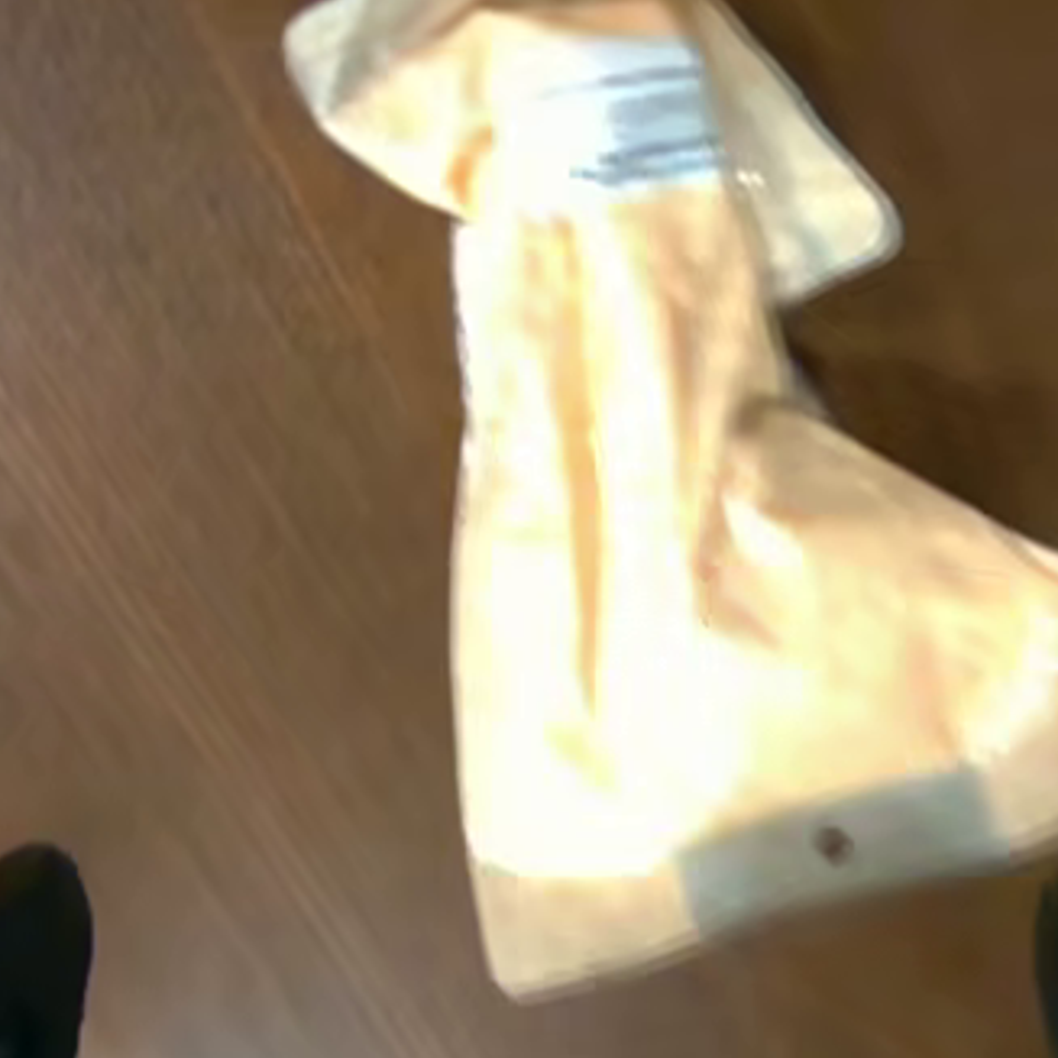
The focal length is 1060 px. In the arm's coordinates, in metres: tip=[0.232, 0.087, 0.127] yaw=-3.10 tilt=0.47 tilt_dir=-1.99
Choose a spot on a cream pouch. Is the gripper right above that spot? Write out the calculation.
Cream pouch: at (807, 690)
Going straight down, the gripper lands at: (458, 664)
Offset right in the picture ≈ 0.068 m
Offset up in the picture ≈ -0.003 m
Picture right, in the arm's axes = (cos(yaw), sin(yaw)) = (cos(-3.10), sin(-3.10)) = (-0.999, -0.042)
Picture up, in the arm's axes = (-sin(yaw), cos(yaw)) = (0.042, -0.999)
Move = offset right × picture right + offset up × picture up = 0.068 × (-0.999, -0.042) + (-0.003) × (0.042, -0.999) = (-0.068, 0.000) m
New position = tip + move = (0.232, 0.087) + (-0.068, 0.000) = (0.164, 0.087) m
Length of the move = √((-0.068)² + 0.000²) = 0.068 m
Lined up (within 0.02 m)? 0.068 ≥ 0.02, so no
